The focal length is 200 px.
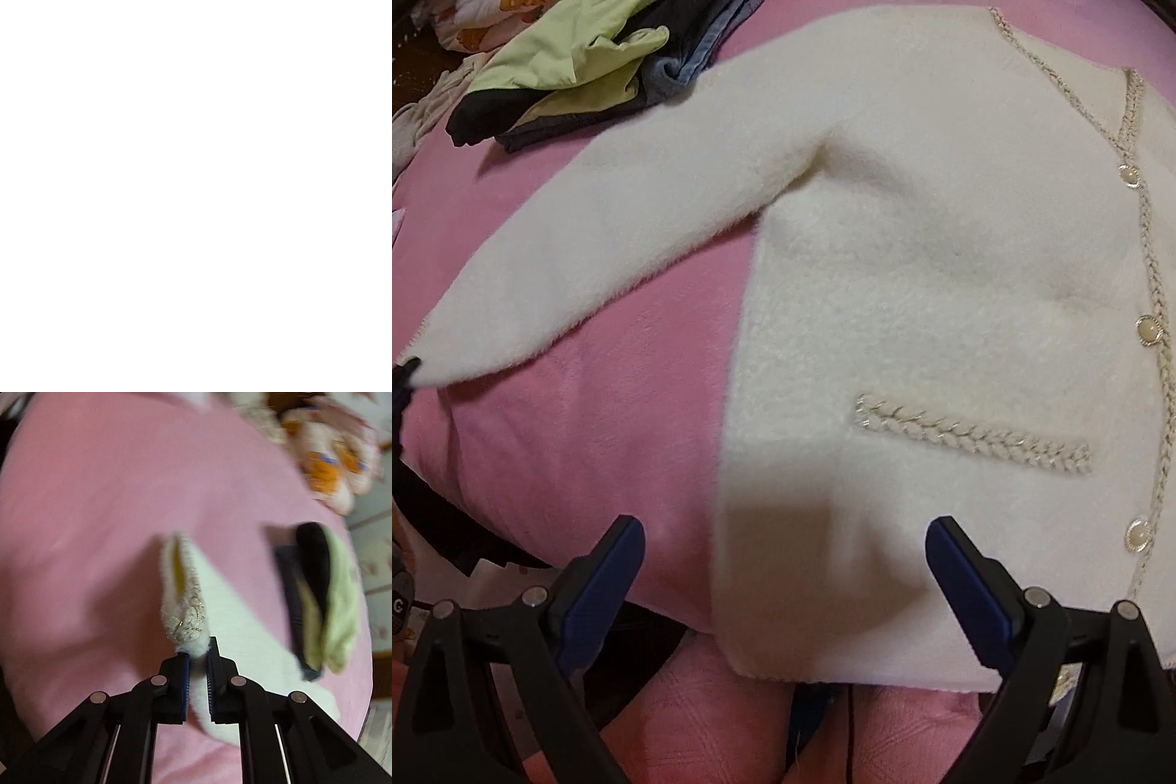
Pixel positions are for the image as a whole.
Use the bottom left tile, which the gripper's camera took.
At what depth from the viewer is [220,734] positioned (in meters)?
0.154

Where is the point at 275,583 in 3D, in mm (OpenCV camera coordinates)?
(119, -7, 277)

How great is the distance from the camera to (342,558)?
251mm

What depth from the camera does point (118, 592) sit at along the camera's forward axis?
0.159 meters

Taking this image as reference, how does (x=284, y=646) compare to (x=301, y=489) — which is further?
(x=301, y=489)

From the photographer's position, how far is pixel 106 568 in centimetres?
16.0

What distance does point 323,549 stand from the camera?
0.255 m

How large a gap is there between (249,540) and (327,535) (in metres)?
0.132

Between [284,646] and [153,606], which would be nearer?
[153,606]

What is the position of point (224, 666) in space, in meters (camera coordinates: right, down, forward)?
(0.014, 0.040, 0.094)

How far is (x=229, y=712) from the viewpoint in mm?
66

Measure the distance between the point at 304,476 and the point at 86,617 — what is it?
101.2 cm

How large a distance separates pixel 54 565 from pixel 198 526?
6.15 inches

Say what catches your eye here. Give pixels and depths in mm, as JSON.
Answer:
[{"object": "rolled quilt", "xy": [332, 457], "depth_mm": 591}, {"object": "pink blanket", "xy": [84, 521], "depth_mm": 158}]

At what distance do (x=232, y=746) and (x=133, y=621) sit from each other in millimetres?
175

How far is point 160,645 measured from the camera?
16.3 cm

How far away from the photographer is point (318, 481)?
2.228 ft
